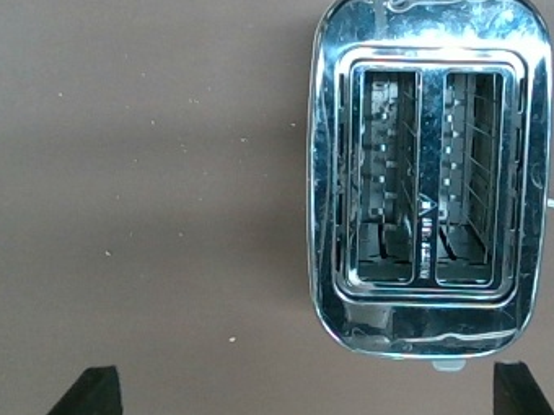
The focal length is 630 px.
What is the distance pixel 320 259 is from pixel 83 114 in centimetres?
30.4

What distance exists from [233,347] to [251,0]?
33.1 centimetres

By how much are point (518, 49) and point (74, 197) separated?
17.07 inches

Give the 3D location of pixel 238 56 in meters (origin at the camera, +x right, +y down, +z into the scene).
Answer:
(-0.034, -0.138, 0.569)

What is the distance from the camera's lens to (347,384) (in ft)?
2.067

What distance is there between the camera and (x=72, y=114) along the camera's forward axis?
23.80 inches

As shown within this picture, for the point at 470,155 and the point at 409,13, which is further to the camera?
the point at 470,155

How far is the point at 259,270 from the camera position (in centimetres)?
61.5

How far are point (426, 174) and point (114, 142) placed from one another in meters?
0.318

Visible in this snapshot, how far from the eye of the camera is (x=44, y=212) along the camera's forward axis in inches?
24.86

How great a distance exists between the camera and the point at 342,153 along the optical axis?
0.402m

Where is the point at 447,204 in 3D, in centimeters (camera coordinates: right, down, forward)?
(13.3, -0.2, 48.3)

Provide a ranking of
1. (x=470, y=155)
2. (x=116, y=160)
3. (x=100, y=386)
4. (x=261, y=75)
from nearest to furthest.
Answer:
(x=100, y=386)
(x=470, y=155)
(x=261, y=75)
(x=116, y=160)

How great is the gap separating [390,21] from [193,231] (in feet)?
1.029

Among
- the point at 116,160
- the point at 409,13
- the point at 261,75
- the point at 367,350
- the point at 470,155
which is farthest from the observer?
the point at 116,160

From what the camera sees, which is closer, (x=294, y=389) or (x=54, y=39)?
(x=54, y=39)

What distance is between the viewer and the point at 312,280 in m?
0.423

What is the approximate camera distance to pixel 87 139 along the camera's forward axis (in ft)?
1.995

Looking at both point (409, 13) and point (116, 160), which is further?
point (116, 160)

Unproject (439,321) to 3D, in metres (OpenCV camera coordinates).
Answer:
(0.109, 0.076, 0.424)

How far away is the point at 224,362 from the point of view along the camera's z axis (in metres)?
0.642

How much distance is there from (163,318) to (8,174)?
0.657 feet

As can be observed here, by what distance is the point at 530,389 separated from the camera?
130 mm
